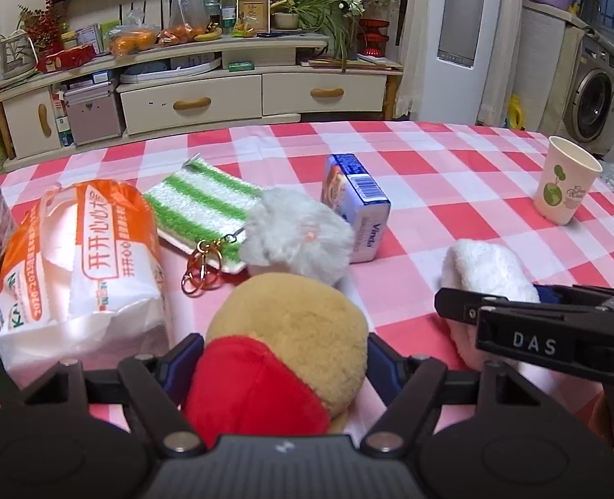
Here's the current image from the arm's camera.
Looking through the camera, the spot at (190, 91) is about 1.10 m away.
The distance from the camera to the spot at (422, 35) is 1.15 m.
The spot at (11, 161) appears at a camera distance of 1.01 m.
The spot at (97, 251) sits 0.14 m from the camera.
The distance of the spot at (460, 169) from the spot at (97, 251) is about 0.37 m.
